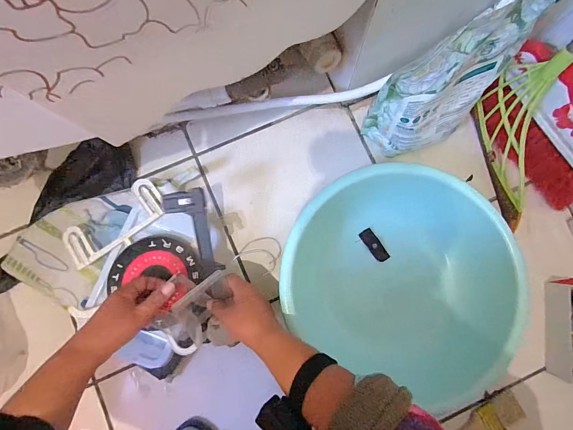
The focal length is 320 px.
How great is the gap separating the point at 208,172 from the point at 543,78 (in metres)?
0.558

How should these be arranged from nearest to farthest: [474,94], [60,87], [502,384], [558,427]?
[60,87] → [474,94] → [502,384] → [558,427]

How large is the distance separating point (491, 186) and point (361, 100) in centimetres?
30.4

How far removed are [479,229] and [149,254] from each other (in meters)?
0.538

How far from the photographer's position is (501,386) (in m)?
0.542

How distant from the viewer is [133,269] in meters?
0.531

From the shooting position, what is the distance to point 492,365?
0.542 meters

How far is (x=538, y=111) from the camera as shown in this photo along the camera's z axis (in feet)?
1.646

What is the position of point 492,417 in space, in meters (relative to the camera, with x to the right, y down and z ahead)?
(0.363, 0.355, 0.545)

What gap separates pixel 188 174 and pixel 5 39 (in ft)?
1.313

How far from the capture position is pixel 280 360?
1.278ft

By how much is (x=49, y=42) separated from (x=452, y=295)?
62.8 cm

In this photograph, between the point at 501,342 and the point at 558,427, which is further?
the point at 558,427

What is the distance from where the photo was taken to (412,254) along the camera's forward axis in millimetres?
585

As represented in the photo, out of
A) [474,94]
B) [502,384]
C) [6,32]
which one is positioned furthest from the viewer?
[502,384]

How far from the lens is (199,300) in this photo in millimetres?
508

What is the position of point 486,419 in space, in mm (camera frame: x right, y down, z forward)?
(352, 357, 544)

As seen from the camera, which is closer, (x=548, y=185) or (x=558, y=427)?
(x=548, y=185)

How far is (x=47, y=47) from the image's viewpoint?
0.176m

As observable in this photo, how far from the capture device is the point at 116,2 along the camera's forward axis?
0.170m

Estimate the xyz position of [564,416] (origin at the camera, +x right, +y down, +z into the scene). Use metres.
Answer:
(0.566, 0.408, 0.624)

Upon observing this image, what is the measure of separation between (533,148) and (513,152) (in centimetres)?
6.1

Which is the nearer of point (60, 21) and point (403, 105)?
point (60, 21)
